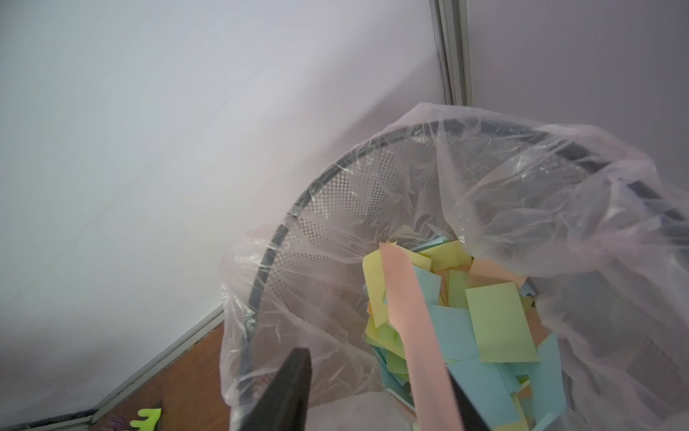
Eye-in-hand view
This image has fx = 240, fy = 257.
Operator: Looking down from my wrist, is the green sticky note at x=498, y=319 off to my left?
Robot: no
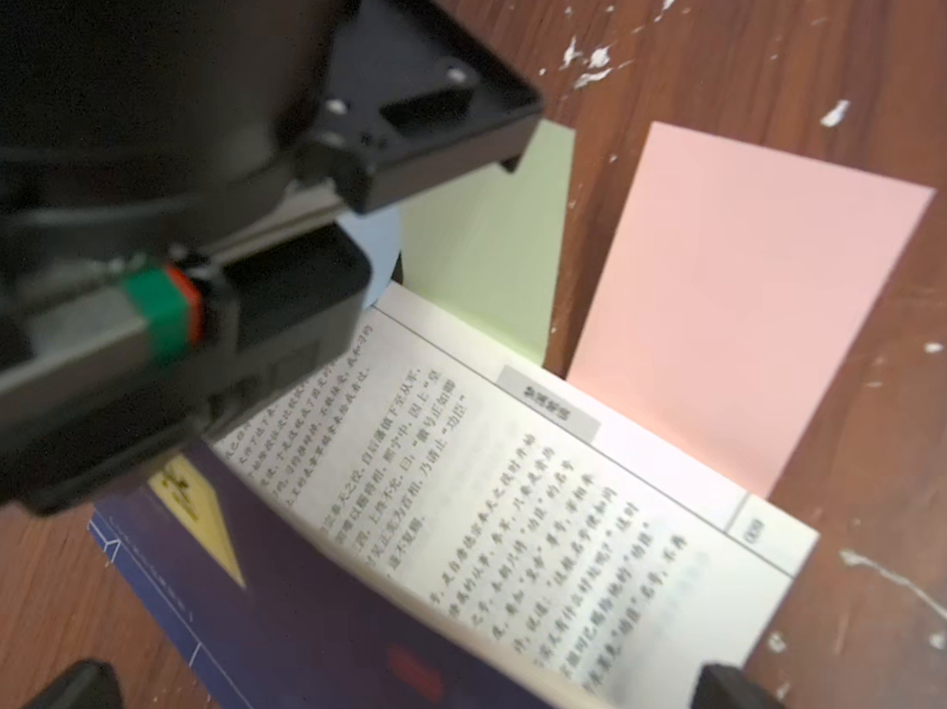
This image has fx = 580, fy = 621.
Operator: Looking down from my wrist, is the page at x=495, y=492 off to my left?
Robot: no
